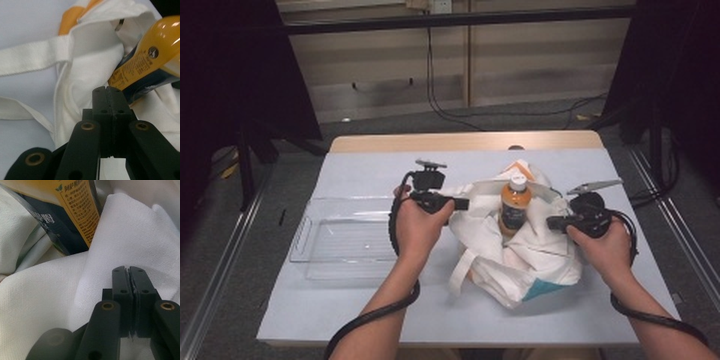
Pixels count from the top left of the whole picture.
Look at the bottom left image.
depth reading for the surface at x=177, y=280: 4 inches
closer to camera (the surface at x=19, y=297 vs the surface at x=165, y=265): the surface at x=165, y=265
depth margin the bag seen at x=134, y=236 over the surface at x=116, y=305: 2 inches
the surface at x=112, y=246 depth value: 4 inches
